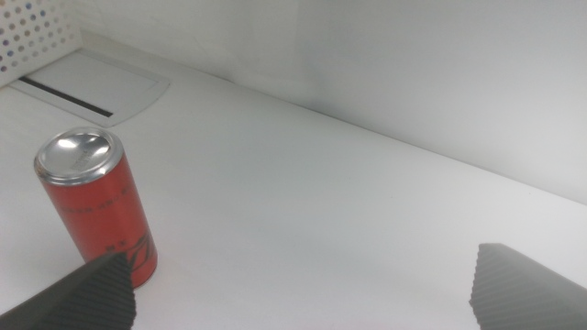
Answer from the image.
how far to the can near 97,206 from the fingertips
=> 215 millimeters
